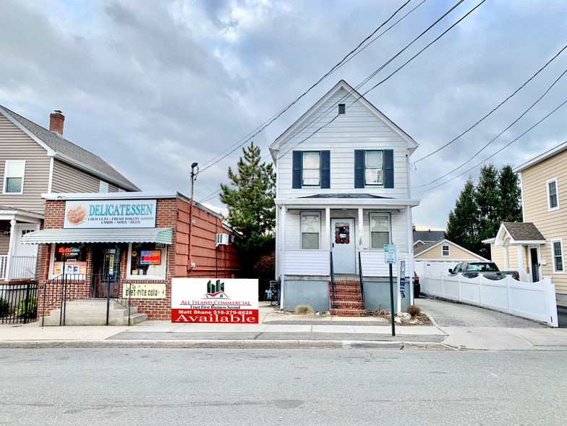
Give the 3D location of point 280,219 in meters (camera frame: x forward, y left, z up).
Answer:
(18.25, 0.11, -0.27)

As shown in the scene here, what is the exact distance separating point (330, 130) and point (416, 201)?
203 inches

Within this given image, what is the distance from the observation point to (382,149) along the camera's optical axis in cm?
1830

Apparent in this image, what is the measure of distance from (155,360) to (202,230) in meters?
8.95

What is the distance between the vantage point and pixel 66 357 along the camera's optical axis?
8.97 meters

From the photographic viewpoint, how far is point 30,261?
58.0ft

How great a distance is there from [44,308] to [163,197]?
16.9 ft

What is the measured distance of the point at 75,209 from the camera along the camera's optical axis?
572 inches

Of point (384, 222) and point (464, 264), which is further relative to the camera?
point (464, 264)

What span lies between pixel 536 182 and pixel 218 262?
16.8 meters

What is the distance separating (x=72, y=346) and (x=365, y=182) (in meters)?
12.5

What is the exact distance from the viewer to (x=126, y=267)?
14.2m

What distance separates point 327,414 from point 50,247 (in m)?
12.8

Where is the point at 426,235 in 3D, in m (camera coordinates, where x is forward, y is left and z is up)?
(62.38, -21.15, -3.37)

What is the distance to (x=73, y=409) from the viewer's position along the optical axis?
212 inches

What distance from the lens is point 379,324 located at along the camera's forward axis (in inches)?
501

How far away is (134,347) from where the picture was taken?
10188 mm

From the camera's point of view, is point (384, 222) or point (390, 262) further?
point (384, 222)

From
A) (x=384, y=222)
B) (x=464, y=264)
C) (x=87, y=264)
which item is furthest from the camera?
(x=464, y=264)

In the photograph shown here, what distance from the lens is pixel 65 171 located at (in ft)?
65.3

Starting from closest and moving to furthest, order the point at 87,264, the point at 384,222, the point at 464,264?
1. the point at 87,264
2. the point at 384,222
3. the point at 464,264

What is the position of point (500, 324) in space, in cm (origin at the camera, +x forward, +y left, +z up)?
(1279, -660, -339)
